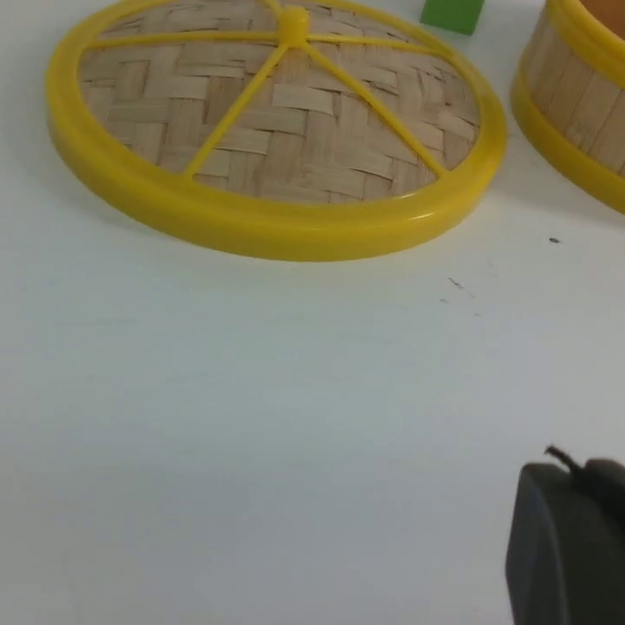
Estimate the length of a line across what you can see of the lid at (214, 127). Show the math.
True size ~ 20.9 cm
Edge pixels: (52, 123), (504, 136)
Size in the image = sqrt((504 - 52)**2 + (136 - 123)**2) = 452 px
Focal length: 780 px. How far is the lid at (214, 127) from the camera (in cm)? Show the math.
Depth = focal length * true size / size in the image = 780 * 20.9 / 452 = 36.1 cm
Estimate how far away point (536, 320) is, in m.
0.310
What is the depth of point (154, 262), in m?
0.306
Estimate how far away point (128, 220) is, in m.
0.322
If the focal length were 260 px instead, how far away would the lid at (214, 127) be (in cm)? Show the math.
Depth = focal length * true size / size in the image = 260 * 20.9 / 452 = 12.0 cm
